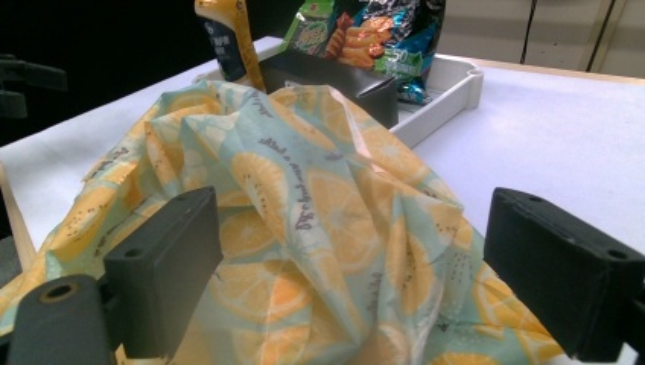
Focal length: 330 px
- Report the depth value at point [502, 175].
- About 26 centimetres.
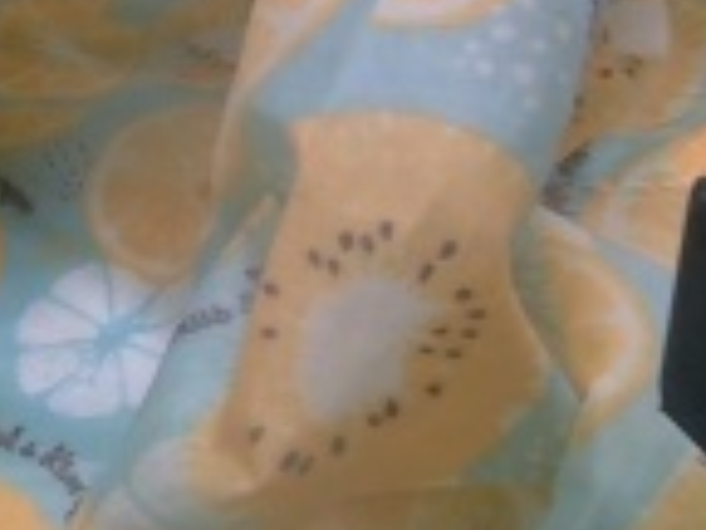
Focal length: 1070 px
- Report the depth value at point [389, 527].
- About 12 centimetres.
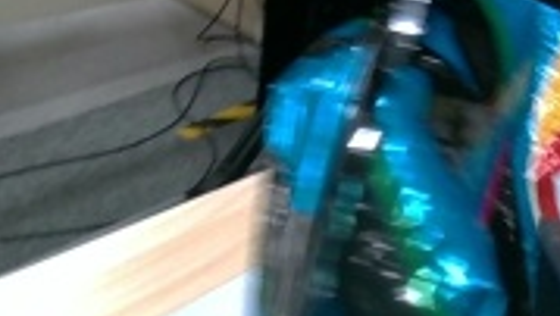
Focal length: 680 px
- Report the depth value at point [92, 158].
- About 156 centimetres.
